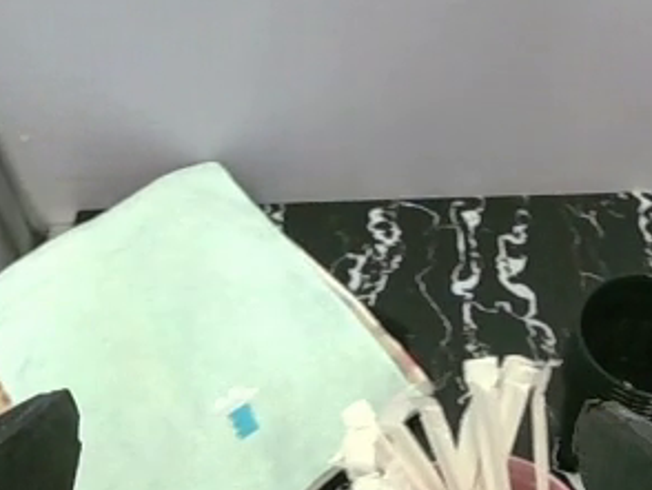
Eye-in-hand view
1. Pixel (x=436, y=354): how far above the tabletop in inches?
0.0 inches
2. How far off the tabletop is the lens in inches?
21.9 inches
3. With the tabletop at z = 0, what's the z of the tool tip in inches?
16.7 inches
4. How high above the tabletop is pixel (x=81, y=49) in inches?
6.8 inches
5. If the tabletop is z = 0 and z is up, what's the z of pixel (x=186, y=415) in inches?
1.5 inches
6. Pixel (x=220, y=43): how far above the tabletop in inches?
6.7 inches
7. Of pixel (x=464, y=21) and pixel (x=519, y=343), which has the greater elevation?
pixel (x=464, y=21)
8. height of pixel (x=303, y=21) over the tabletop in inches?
7.4 inches
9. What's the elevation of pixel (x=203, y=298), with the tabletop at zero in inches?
2.0 inches
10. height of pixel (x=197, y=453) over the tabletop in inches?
1.4 inches
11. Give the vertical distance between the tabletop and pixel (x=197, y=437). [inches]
1.4 inches
